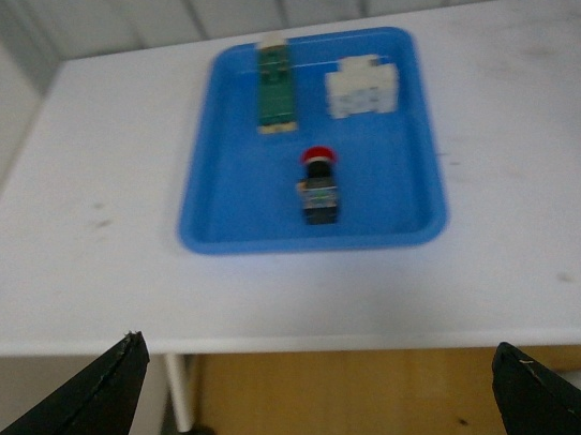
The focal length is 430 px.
find the forward offset of the blue tray at (242, 201) from the fingertips along the gripper's axis
35.6 cm

am i left of the blue tray at (242, 201)
no

quick check: the white terminal block at (363, 86) left or right of the tool tip
right

In the approach direction, what's the distance between the fingertips and the white terminal block at (363, 86)?
42.6 cm

